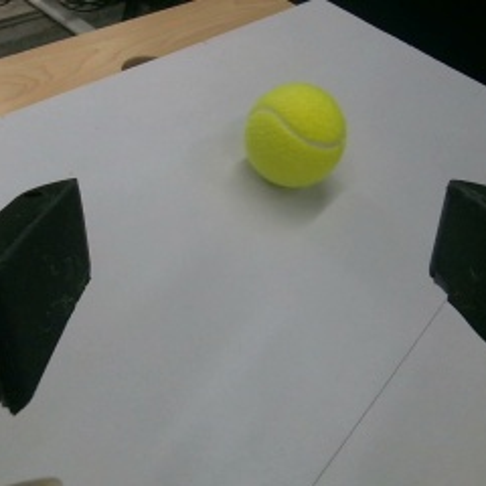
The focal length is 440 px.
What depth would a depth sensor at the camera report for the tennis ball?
258 mm
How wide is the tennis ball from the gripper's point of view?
61 mm
